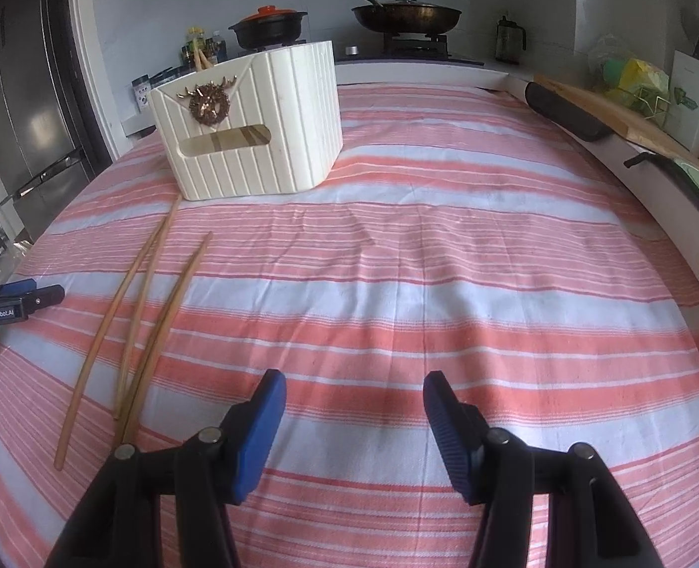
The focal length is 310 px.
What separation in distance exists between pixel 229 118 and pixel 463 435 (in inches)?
9.75

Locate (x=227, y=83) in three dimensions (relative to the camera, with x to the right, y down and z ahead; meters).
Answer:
(-0.090, -0.148, 0.178)

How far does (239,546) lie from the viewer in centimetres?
8.1

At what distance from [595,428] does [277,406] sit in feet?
0.466

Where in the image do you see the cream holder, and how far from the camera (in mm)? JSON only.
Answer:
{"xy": [259, 128], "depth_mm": 209}

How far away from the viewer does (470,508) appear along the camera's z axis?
86 millimetres

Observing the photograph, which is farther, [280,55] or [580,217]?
[580,217]

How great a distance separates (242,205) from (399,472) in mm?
225

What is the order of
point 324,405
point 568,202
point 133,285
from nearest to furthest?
1. point 324,405
2. point 133,285
3. point 568,202

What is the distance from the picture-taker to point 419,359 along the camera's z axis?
0.449 ft

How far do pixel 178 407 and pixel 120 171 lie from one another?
0.497 meters

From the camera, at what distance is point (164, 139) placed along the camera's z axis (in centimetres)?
21.9

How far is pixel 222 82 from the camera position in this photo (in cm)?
17.7

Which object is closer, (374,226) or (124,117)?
(374,226)

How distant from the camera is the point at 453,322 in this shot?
5.76 inches

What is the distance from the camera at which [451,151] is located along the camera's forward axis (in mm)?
282

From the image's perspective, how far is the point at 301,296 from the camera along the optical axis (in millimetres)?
170

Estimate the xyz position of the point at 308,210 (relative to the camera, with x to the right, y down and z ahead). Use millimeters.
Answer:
(-32, -56, 228)
